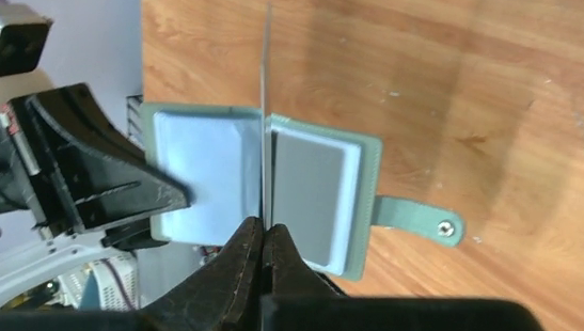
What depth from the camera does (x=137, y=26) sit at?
2.566ft

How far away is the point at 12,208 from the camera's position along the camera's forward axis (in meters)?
0.331

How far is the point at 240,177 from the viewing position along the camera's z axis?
0.973ft

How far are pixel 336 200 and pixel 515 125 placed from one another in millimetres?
124

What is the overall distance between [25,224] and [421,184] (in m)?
0.768

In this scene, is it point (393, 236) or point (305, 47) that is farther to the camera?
point (305, 47)

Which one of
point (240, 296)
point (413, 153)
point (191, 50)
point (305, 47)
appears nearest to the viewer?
point (240, 296)

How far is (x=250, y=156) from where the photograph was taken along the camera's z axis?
0.953 feet

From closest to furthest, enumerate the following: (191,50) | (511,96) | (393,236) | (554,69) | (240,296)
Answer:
(240,296)
(554,69)
(511,96)
(393,236)
(191,50)

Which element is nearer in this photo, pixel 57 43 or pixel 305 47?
pixel 305 47

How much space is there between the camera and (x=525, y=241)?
0.303 meters

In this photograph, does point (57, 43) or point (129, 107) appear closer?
point (57, 43)

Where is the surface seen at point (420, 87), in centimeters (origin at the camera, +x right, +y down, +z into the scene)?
(9.5, -5.8, 34.3)

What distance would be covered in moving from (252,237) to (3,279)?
1.750 ft

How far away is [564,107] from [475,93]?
0.056 metres

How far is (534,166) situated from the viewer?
0.944 ft

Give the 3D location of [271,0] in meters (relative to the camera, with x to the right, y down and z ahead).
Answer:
(-0.020, -0.165, 0.462)

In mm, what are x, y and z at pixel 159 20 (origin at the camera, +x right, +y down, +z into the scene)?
(-197, -214, 679)

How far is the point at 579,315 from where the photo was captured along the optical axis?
0.284 m

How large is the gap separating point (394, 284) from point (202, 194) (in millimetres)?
200

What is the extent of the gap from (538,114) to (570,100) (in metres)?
0.020

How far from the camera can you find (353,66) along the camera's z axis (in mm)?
392

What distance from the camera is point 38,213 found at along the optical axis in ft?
0.994
